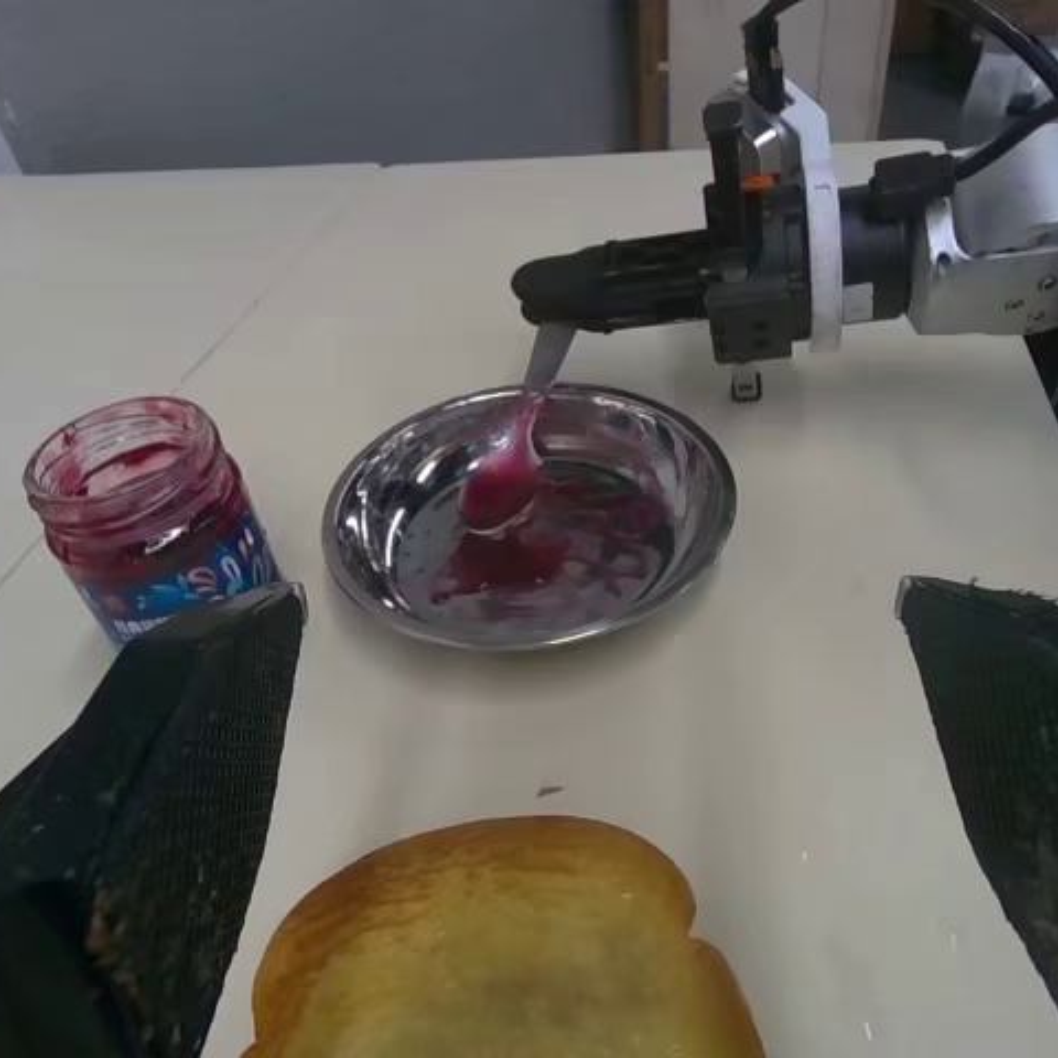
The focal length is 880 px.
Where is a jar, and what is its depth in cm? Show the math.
Position in the image: (139, 497)
Opposite edges: (52, 550), (239, 473)
Apparent size = √((239 - 52)² + (550 - 473)²) = 202 px
True size ≈ 5.4 cm
Depth = focal length × true size / apparent size = 880 × 5.4 / 202 = 23.5 cm
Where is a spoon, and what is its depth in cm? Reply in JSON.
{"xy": [497, 494], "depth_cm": 32.1}
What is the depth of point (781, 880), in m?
0.21
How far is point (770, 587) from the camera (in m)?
0.29
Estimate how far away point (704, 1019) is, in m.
0.18
